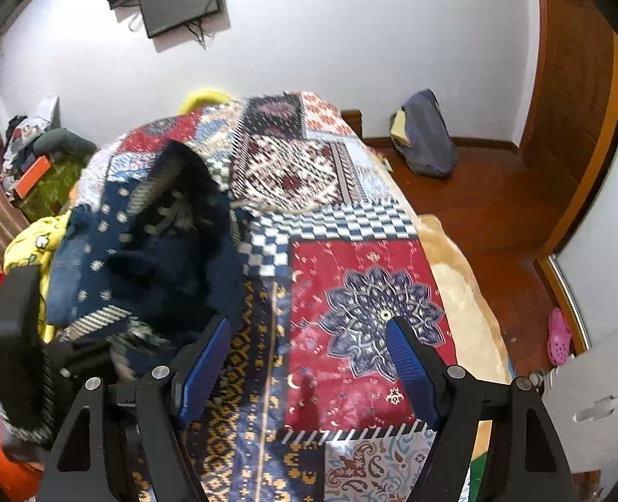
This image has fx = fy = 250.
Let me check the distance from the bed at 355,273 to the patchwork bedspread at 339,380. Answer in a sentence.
The straight-line distance between the bed at 355,273 and the patchwork bedspread at 339,380 is 0.112 m.

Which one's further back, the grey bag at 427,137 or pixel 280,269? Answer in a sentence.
In terms of distance to the camera, between the grey bag at 427,137 and pixel 280,269 the larger belongs to the grey bag at 427,137.

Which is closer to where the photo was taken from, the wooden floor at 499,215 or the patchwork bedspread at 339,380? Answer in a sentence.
In this photo, of the wooden floor at 499,215 and the patchwork bedspread at 339,380, the one closer to the camera is the patchwork bedspread.

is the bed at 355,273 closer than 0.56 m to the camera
yes

